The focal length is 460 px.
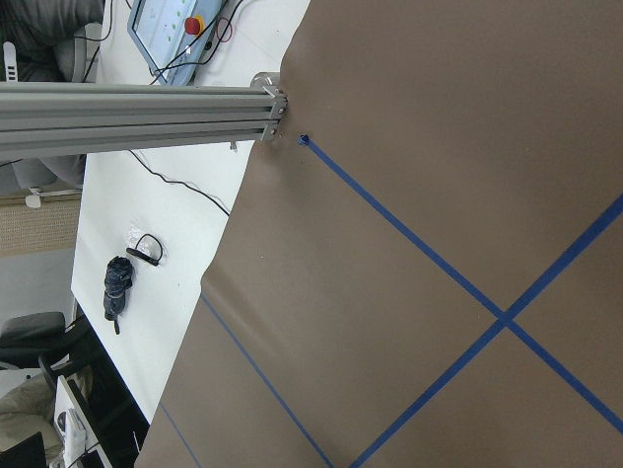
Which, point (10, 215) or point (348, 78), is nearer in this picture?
point (348, 78)

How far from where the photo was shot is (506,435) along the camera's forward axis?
1.615 ft

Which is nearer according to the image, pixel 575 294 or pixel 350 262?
pixel 575 294

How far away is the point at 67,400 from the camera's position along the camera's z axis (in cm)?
204.1

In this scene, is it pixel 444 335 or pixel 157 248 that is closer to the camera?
pixel 444 335

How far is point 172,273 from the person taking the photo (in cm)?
113.3

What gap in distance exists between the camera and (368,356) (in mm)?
606

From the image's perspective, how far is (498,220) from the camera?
450 mm

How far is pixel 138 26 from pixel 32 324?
225.6 cm

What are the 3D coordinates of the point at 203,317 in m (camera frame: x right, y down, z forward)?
(-0.205, 0.159, 0.869)

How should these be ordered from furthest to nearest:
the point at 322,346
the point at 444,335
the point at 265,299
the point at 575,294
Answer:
the point at 265,299, the point at 322,346, the point at 444,335, the point at 575,294

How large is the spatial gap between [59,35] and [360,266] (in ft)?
3.81

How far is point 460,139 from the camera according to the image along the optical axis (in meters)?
0.46

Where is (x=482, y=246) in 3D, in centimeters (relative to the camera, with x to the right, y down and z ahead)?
(17.5, 1.3, 46.6)

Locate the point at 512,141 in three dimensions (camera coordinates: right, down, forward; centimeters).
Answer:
(18.8, -8.6, 42.5)

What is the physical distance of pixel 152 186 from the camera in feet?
3.63

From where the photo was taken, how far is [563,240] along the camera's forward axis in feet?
1.35

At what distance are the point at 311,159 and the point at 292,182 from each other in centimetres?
4.9

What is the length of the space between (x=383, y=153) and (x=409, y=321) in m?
0.20

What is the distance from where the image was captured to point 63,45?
130.6cm

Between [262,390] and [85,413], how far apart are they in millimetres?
1571

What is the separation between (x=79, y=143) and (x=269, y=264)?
1.098 feet

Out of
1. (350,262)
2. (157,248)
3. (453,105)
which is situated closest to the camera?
(453,105)
